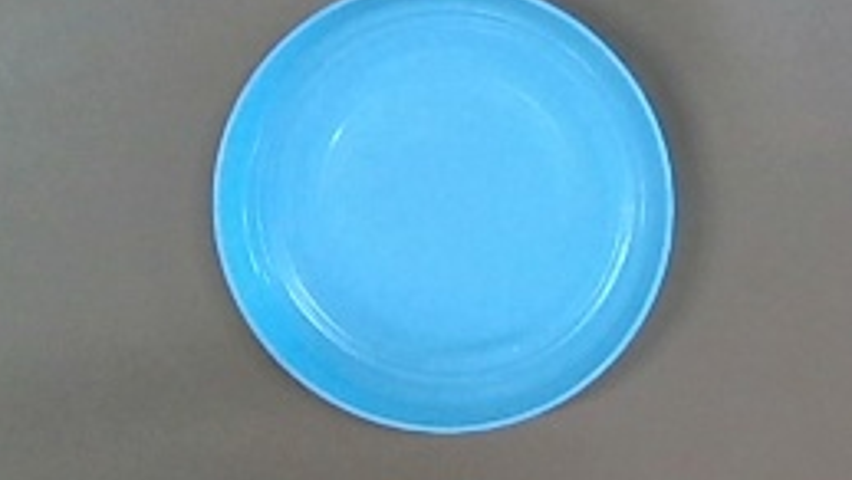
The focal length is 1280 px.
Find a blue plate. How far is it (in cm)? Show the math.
Location: (442, 182)
Edges: (215, 205), (672, 205)
Size in pixels = 672 - 215 = 457 px
Physical size: about 19.8 cm
Depth = focal length * physical size / size in pixels = 1280 * 19.8 / 457 = 55.5 cm
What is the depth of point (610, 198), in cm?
56.6
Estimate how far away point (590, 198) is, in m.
0.567
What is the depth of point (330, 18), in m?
0.545
